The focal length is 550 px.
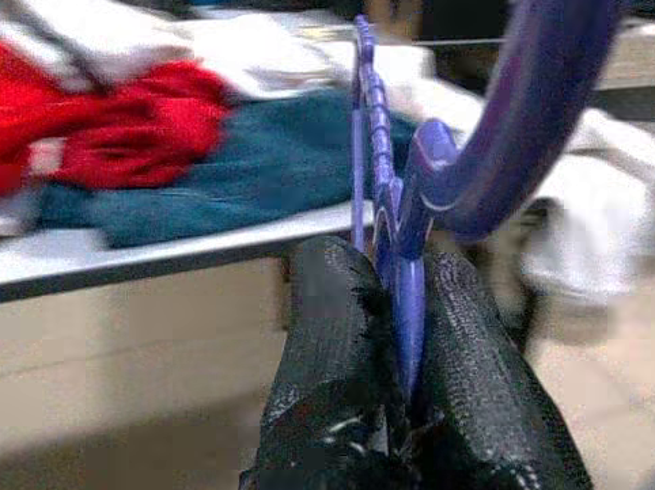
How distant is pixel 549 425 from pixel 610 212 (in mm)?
508

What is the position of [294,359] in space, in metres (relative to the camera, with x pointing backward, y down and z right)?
(-0.065, 0.013, -0.004)

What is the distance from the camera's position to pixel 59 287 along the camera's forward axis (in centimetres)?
37.8

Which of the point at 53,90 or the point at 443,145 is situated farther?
the point at 53,90

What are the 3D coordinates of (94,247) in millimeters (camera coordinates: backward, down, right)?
(-403, 2, -168)

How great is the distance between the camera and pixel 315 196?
456 millimetres

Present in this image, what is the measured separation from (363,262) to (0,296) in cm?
36.1

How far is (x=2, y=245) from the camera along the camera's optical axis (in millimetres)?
407

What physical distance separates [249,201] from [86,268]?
0.13m

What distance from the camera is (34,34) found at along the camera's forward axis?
1.384ft

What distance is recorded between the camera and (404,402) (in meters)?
0.06

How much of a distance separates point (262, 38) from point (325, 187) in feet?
0.50

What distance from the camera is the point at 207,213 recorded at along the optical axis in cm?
42.2

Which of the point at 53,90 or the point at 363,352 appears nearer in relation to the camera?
the point at 363,352

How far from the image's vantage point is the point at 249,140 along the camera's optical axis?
0.45 m

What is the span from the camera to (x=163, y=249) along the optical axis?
405 millimetres

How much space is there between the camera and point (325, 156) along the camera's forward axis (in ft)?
1.49

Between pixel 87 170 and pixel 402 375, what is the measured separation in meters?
0.39

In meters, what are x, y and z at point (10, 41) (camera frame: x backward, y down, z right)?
(-0.413, -0.152, -0.236)

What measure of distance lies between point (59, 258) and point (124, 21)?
0.23 metres

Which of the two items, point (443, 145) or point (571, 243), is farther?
point (571, 243)
